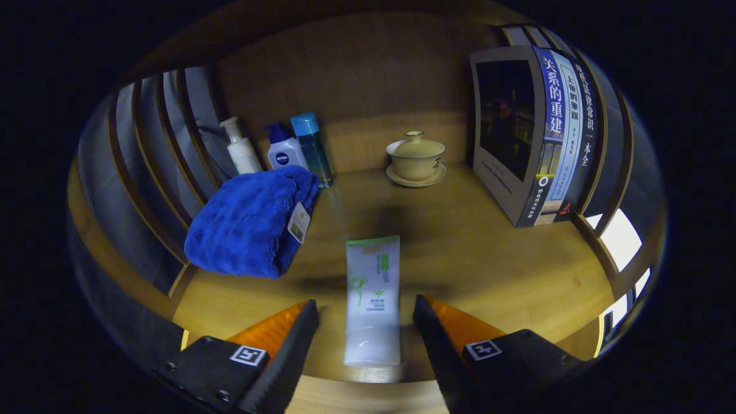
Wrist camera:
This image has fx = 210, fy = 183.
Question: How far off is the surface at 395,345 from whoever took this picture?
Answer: 0.103 meters

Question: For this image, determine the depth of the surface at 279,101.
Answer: 0.304 meters

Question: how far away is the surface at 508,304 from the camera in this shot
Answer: 0.131 meters

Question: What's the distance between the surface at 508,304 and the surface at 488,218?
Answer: 0.131 meters

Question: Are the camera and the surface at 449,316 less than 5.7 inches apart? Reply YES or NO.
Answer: YES

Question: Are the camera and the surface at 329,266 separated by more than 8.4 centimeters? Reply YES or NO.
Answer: YES

